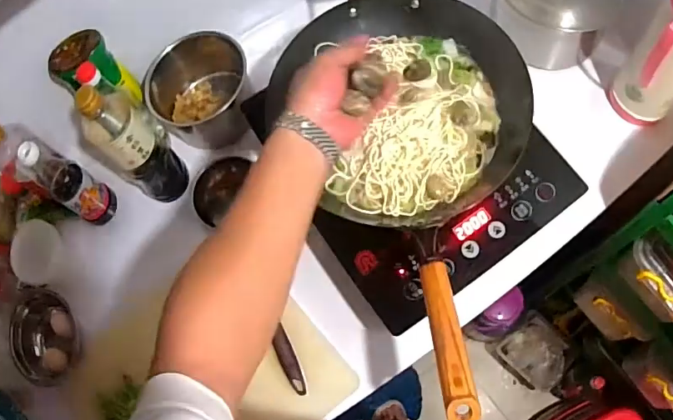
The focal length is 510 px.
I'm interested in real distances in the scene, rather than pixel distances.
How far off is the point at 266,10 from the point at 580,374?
113.4 cm

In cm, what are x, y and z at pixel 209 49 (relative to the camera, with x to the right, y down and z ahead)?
(-20.3, -24.4, 75.4)

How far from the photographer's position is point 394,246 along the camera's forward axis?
653 mm

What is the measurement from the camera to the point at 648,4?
2.156ft

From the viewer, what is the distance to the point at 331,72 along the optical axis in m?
0.46

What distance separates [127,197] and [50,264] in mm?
179

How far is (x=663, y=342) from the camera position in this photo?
2.548 feet

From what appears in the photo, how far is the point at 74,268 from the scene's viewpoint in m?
0.75

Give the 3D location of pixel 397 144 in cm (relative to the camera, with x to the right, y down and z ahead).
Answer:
(7.7, -8.4, 64.9)

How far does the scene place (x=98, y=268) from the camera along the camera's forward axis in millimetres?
767

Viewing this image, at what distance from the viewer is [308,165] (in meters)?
0.45

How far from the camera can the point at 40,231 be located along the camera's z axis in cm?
72.6

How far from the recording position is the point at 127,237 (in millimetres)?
791

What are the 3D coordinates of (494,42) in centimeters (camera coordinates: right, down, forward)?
(19.6, -21.1, 59.9)
